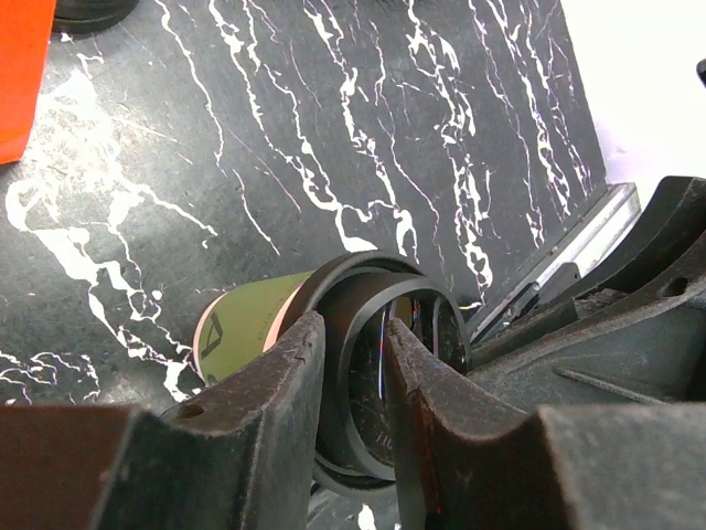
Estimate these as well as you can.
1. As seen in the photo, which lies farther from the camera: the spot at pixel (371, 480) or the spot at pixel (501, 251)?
the spot at pixel (501, 251)
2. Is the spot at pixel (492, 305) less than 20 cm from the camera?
nope
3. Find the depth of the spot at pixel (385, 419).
around 15.7 cm
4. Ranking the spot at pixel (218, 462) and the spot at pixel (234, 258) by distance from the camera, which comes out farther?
the spot at pixel (234, 258)
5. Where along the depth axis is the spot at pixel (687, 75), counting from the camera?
around 49.2 cm
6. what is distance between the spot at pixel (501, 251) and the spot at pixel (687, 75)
around 29.8 cm
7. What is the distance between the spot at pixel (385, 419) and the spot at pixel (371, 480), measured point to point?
around 3.2 cm
